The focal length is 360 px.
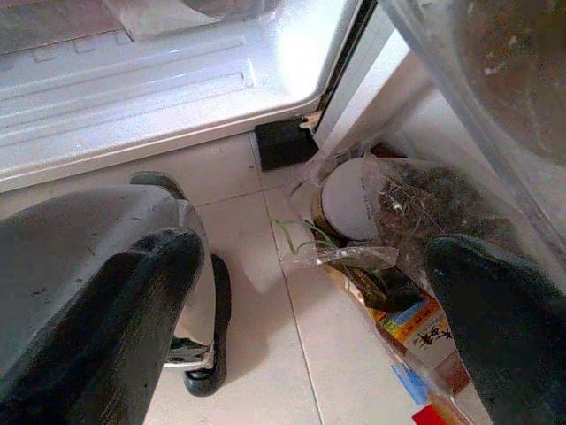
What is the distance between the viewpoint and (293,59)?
439mm

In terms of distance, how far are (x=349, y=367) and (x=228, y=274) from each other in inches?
9.16

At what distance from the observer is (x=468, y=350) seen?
8.5 centimetres

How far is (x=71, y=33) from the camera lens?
0.413 meters

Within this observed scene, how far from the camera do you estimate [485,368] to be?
0.256ft

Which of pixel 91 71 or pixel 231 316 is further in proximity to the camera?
pixel 231 316

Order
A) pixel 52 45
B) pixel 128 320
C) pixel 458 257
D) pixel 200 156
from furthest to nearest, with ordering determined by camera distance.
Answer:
pixel 200 156, pixel 52 45, pixel 458 257, pixel 128 320

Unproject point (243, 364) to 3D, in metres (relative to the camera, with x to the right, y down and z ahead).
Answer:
(-0.061, 0.238, 0.544)

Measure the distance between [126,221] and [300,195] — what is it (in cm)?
42.3

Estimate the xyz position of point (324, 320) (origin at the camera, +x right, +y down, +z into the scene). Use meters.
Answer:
(0.063, 0.172, 0.552)

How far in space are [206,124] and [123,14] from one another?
0.150 meters

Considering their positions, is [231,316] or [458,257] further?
[231,316]

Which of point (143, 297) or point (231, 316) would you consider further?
point (231, 316)

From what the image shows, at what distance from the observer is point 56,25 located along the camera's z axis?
1.303 ft

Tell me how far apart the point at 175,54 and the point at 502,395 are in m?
0.468

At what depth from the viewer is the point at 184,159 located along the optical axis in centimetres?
54.5

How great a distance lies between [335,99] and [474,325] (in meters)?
0.354

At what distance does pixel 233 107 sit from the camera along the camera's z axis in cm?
44.3

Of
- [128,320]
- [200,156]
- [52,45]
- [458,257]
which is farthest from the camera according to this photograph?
[200,156]

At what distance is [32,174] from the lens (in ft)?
1.535

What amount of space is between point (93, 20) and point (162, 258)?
43.6 cm

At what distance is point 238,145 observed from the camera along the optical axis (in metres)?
0.554

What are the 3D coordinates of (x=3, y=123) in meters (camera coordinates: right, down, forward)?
(-0.341, -0.104, 0.432)
